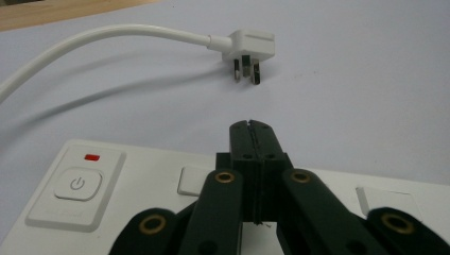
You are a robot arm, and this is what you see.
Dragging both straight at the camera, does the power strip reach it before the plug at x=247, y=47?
yes

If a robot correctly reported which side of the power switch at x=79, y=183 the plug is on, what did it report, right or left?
right

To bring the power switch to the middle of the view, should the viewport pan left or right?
left

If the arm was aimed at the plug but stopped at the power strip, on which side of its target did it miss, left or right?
left

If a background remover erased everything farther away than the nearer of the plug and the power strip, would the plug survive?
no

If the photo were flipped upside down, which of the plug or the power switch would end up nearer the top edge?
the power switch

